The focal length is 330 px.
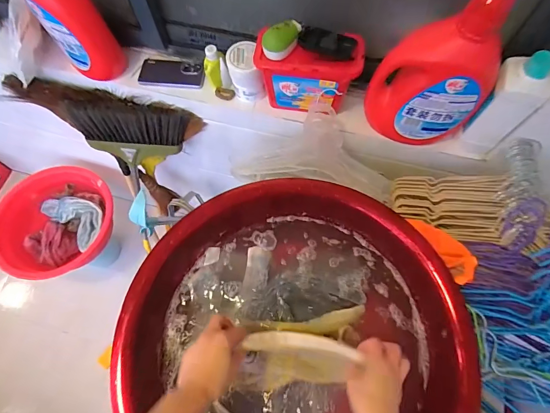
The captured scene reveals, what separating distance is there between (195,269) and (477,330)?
545 mm

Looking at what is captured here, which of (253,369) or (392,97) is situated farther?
(392,97)

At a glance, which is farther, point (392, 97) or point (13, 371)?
point (13, 371)

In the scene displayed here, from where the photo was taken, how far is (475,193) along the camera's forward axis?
67.6 centimetres

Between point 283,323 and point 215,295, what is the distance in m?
0.144

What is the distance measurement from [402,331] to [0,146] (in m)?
2.192

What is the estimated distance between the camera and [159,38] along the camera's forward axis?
0.835 m

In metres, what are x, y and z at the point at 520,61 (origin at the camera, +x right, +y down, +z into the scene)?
(0.424, -0.251, 0.569)

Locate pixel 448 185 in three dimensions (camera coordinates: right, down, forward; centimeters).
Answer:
(37.8, -4.6, 71.5)

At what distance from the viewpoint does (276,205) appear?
68.1 centimetres

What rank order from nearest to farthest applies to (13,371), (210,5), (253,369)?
(253,369)
(210,5)
(13,371)

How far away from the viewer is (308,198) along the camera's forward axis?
2.256ft

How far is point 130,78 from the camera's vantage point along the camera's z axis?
2.776 feet

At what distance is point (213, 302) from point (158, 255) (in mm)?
144

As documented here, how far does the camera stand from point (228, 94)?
32.12 inches

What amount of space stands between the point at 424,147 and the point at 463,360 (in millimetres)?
463

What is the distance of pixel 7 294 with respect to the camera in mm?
1947

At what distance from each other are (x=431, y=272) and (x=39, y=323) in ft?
7.738

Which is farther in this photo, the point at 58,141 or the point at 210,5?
the point at 58,141

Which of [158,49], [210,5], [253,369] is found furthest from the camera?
[158,49]

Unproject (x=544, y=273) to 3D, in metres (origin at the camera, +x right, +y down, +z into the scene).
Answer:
(0.478, 0.118, 0.582)

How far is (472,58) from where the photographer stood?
0.546 metres

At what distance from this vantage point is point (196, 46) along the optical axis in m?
0.852
